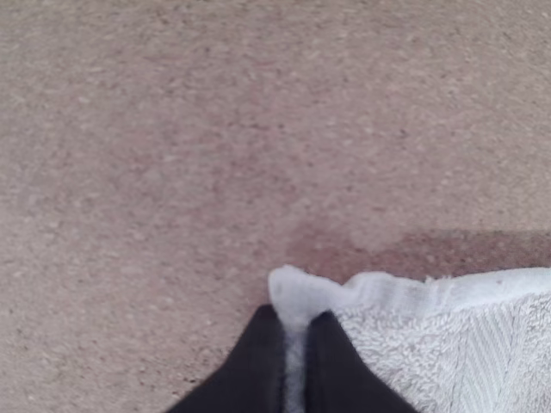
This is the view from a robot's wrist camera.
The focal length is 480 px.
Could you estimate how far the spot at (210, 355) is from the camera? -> 104 millimetres
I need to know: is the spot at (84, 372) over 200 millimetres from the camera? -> no
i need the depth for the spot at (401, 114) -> 97 millimetres
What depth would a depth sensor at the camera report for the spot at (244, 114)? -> 93 millimetres
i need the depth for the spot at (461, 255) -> 107 millimetres
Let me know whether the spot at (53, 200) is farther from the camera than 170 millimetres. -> no
